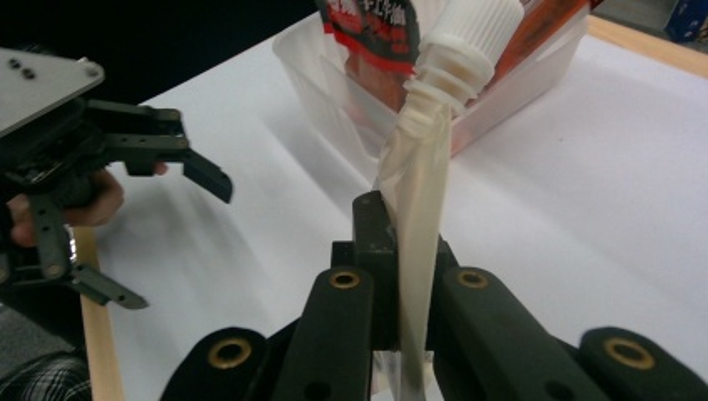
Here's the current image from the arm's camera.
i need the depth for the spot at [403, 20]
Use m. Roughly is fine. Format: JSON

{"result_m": 0.21}

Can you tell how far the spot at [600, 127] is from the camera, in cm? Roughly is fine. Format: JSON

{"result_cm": 29}

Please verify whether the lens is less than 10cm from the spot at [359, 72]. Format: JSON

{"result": false}

